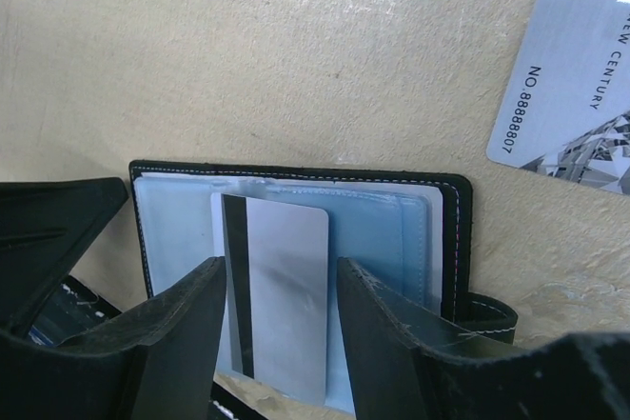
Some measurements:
What is the current distance between the fingertips and the silver VIP card located at (586, 131)? (in centimetres) Number only.
10.2
